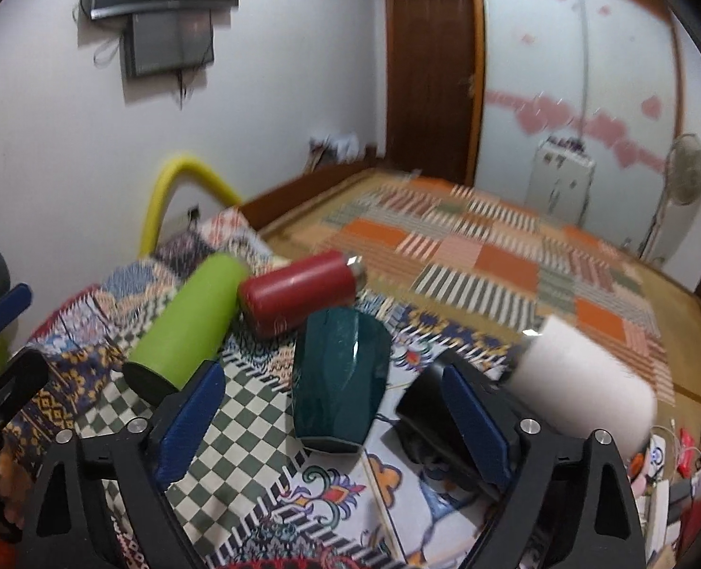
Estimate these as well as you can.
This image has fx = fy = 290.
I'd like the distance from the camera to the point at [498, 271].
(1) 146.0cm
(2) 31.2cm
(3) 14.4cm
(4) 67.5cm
4
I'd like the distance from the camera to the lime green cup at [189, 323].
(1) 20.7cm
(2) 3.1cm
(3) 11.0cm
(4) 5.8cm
1
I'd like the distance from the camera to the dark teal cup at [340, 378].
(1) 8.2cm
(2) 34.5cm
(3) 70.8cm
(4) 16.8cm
4
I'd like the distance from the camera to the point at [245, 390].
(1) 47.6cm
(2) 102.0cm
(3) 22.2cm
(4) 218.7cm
3
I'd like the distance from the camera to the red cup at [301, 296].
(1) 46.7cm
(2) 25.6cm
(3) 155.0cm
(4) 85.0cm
2
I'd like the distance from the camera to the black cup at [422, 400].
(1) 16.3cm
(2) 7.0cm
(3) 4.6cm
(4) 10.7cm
1
